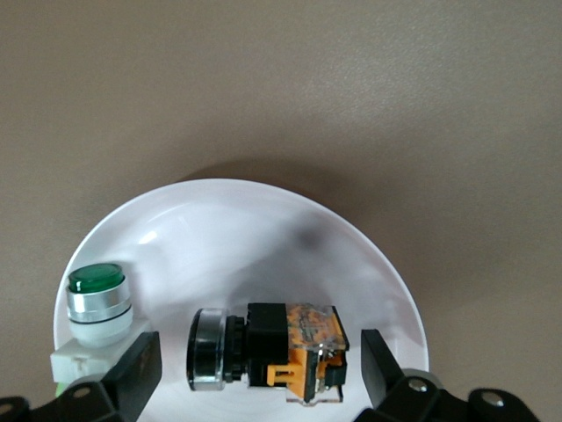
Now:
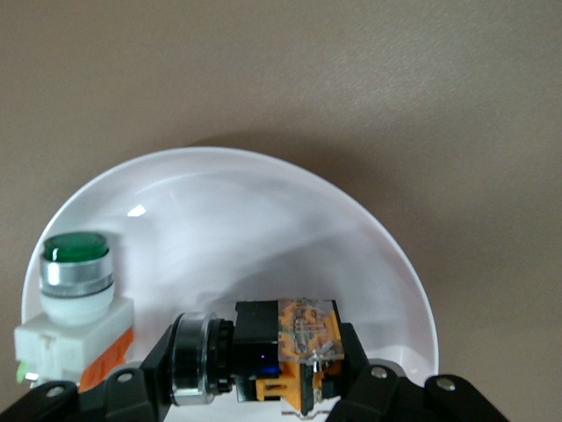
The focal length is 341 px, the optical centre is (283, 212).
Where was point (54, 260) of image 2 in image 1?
[79, 291]
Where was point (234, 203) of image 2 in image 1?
[230, 224]
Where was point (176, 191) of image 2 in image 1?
[178, 218]
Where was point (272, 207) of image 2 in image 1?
[265, 223]
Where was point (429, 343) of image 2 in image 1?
[418, 331]
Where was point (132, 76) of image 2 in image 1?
[130, 123]
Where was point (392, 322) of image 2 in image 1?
[384, 316]
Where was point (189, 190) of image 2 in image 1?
[190, 216]
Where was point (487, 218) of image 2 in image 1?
[459, 213]
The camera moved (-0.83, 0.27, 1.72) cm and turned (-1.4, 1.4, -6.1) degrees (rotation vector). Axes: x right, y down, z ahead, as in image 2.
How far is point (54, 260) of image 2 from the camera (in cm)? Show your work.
Match in image 1: (79, 291)
Lens distortion: small
Without the rotation = (79, 291) rotated by (1.4, -1.4, 6.1) degrees = (62, 261)
Parallax in x = 62 - 54 = 8 px, too small to triangulate
Estimated depth: about 13.3 cm
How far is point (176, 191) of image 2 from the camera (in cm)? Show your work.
Match in image 1: (178, 218)
Lens distortion: small
Without the rotation = (178, 218) rotated by (1.4, -1.4, 6.1) degrees = (169, 198)
Parallax in x = 169 - 176 = -7 px, too small to triangulate
Estimated depth: about 14.6 cm
